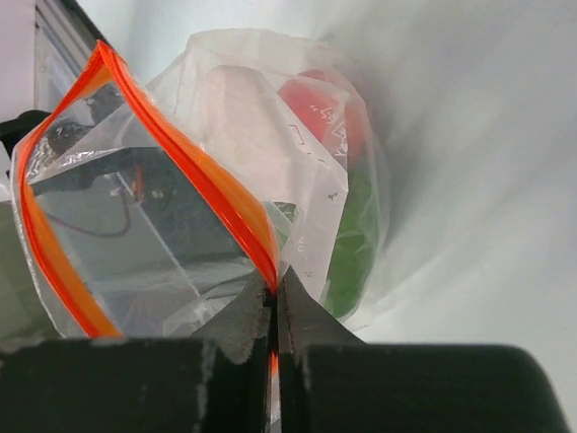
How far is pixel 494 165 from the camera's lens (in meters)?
0.247

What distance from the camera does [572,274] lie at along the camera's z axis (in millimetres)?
235

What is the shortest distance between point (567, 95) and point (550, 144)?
0.026 meters

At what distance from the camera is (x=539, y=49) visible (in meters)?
0.215

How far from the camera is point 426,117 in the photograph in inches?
10.48

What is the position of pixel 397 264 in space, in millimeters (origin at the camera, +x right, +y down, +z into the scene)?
(86, 38, 317)

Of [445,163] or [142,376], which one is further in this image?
[445,163]

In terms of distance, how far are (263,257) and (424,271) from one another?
8.50 inches

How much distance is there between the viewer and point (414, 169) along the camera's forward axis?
283mm

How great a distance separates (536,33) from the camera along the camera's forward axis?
214 millimetres

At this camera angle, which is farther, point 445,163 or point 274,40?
point 274,40

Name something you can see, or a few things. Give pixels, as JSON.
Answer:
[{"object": "zipper", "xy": [199, 173]}]

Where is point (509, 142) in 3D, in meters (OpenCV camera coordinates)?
(0.131, -0.044, 0.238)

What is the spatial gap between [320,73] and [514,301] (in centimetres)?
20.8

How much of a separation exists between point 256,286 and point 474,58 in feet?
0.678

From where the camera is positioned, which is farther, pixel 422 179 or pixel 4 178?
pixel 4 178

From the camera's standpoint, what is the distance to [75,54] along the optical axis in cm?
58.3

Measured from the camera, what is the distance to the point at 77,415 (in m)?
0.030
